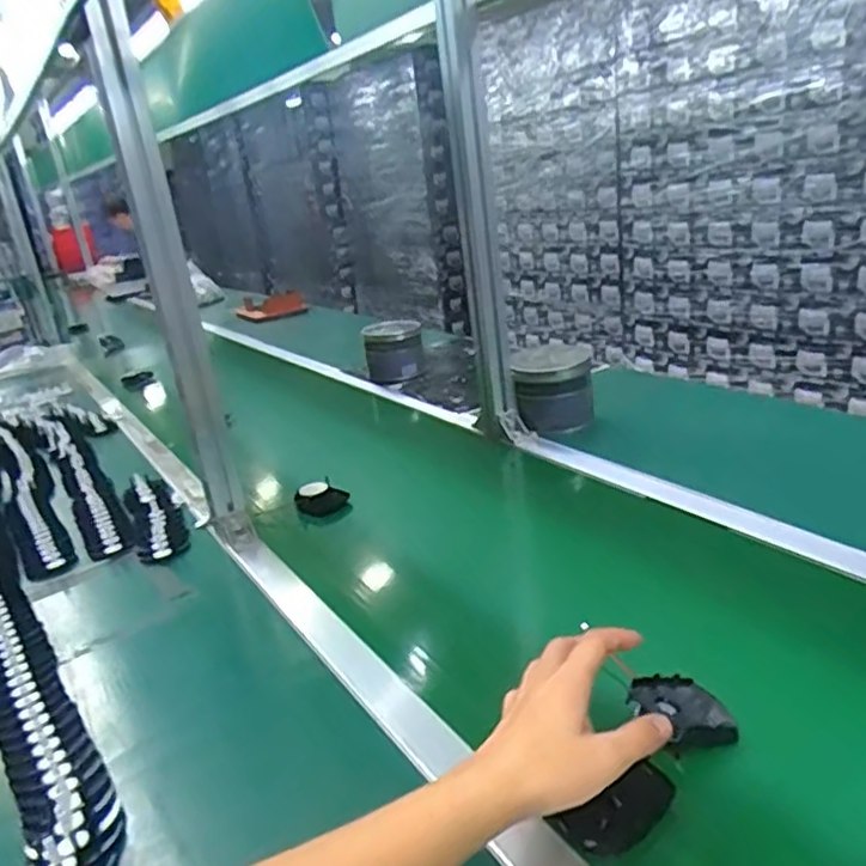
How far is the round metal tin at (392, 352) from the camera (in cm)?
157.4
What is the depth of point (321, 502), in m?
1.009
